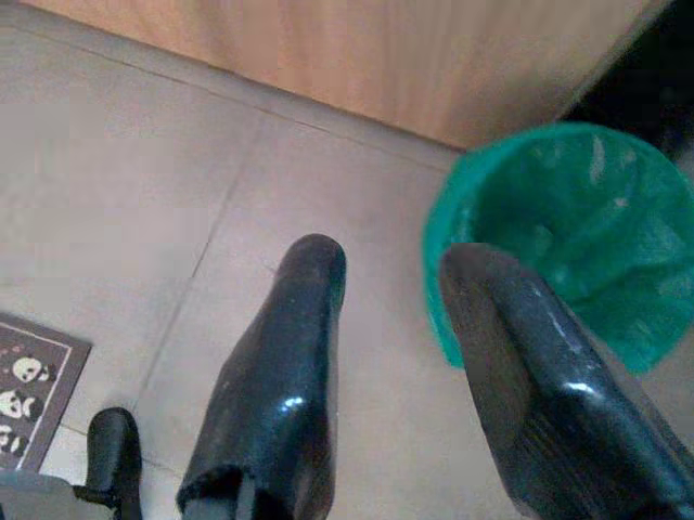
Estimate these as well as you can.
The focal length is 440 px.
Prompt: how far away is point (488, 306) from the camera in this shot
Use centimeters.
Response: Close to 7.3 cm.

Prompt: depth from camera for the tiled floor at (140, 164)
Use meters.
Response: The camera is 0.744 m from the tiled floor at (140, 164).

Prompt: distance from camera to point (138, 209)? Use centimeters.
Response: 72.3 cm or so.

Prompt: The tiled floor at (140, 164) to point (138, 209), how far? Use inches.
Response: It's about 3.3 in.

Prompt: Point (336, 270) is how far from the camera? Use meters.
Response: 0.085 m from the camera.

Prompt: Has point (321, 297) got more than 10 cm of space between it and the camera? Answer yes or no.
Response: no

